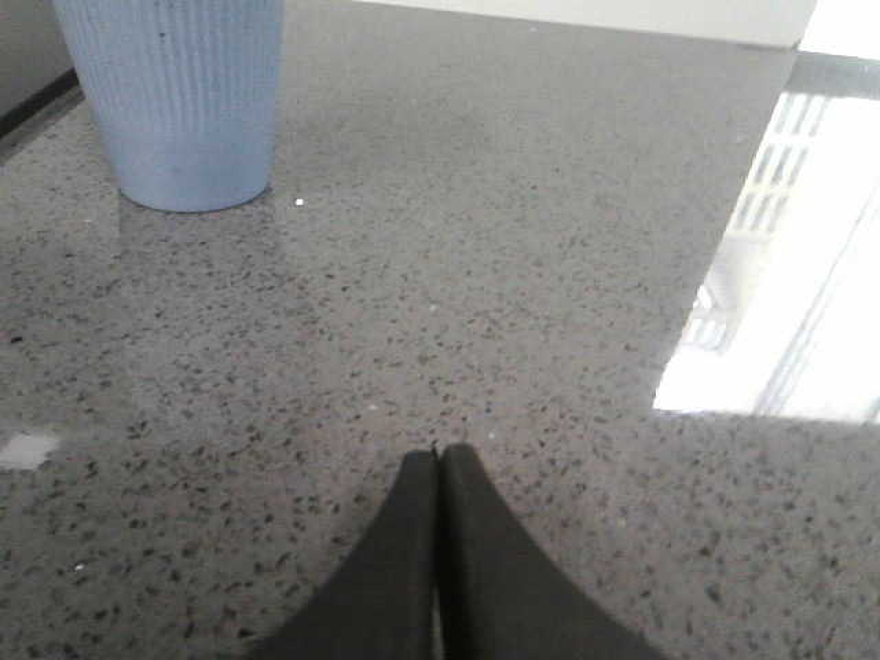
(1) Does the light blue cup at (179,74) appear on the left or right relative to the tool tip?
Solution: Left
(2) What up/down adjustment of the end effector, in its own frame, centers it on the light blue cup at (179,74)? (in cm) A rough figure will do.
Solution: Up: 7 cm
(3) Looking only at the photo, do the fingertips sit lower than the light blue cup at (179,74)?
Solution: Yes
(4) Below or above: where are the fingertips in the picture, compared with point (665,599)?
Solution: Above
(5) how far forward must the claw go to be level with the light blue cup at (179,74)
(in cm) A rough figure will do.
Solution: 13 cm
